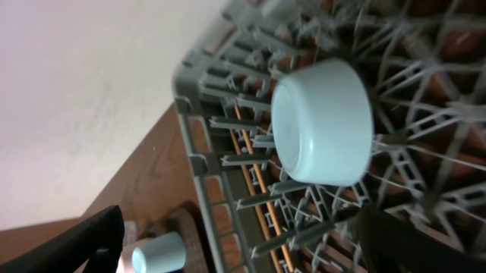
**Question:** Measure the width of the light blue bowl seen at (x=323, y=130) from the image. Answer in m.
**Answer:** 0.091 m

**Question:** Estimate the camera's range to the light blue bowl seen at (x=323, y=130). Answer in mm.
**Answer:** 183 mm

